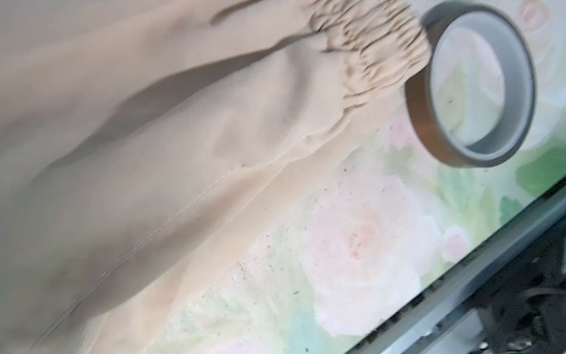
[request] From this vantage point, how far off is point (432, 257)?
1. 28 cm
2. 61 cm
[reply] 1
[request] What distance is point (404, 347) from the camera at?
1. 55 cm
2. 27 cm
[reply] 2
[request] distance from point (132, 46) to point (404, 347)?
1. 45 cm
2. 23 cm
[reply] 2
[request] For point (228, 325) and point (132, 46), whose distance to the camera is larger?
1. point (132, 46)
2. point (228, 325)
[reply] 2
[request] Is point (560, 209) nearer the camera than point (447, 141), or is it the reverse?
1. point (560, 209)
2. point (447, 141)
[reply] 2
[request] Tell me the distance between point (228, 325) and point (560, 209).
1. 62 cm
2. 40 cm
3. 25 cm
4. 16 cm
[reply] 3
